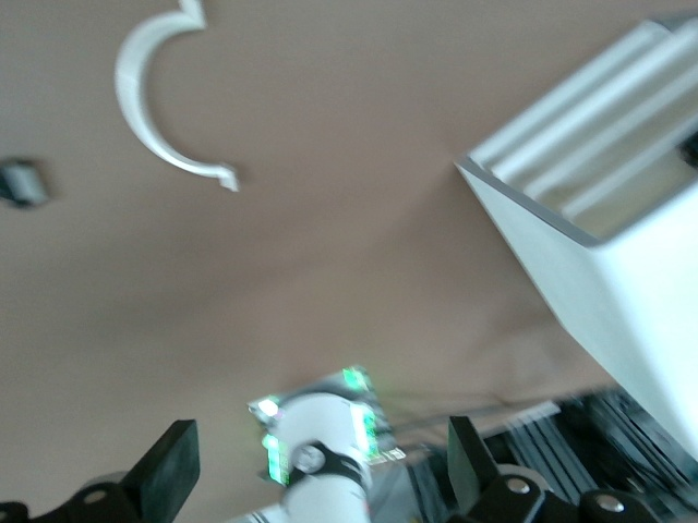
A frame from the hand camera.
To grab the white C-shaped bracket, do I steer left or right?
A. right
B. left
B. left
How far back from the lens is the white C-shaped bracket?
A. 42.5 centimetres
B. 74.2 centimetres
A. 42.5 centimetres
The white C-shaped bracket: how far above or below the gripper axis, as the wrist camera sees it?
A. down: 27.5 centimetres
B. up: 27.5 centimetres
B. up: 27.5 centimetres
